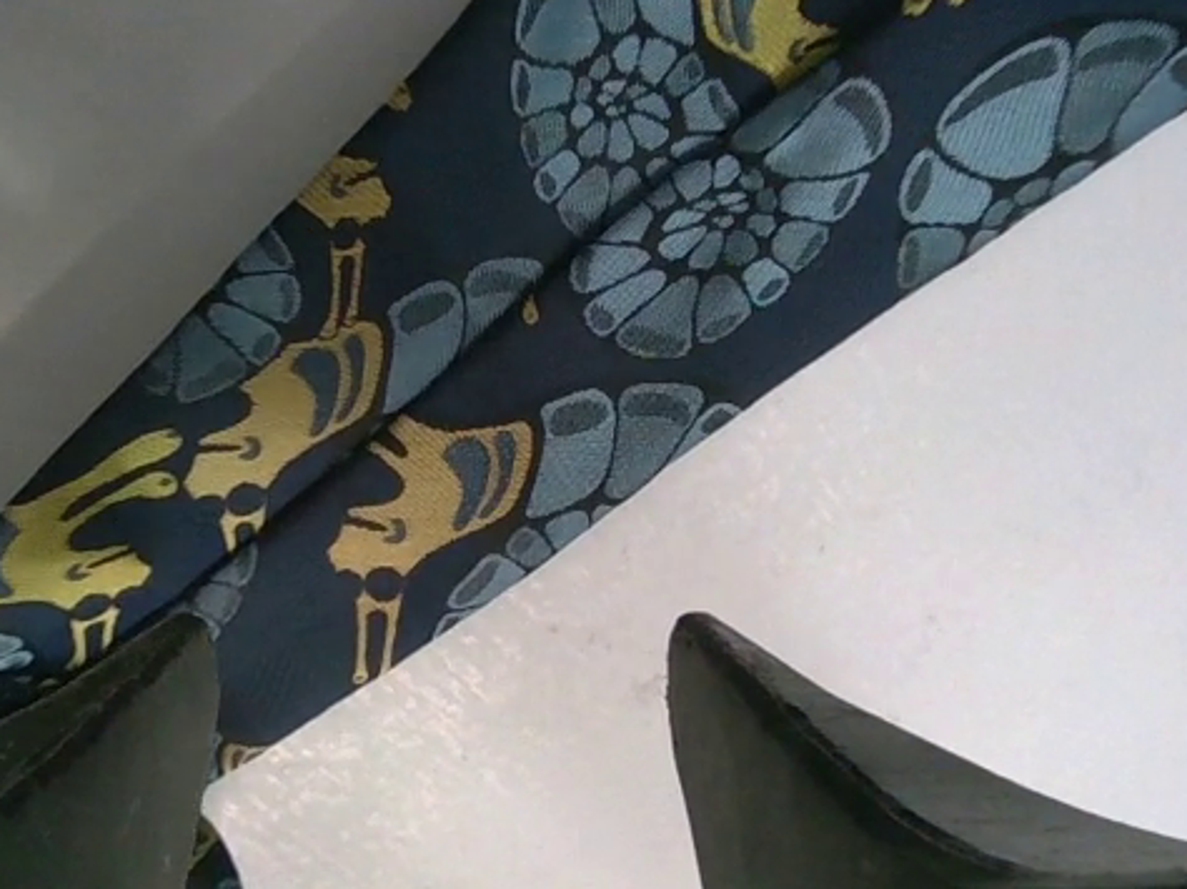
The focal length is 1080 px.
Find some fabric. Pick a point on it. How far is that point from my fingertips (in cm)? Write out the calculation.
Where the fingertips would meet: pixel (437, 640), depth: about 14.9 cm
Fabric: pixel (747, 106), depth: about 14.0 cm
Ahead = object depth - fingertip depth = 14.0 - 14.9 = -0.9 cm
Right of the fingertips: about 4.0 cm
Down from the fingertips: about -7.0 cm
Straight-line distance = sqrt(ahead^2 + right^2 + down^2) = sqrt((-0.9)^2 + 4.0^2 + (-7.0)^2) = 8.1 cm
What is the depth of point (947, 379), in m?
0.167
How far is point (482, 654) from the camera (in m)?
0.186
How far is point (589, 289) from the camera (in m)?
0.151
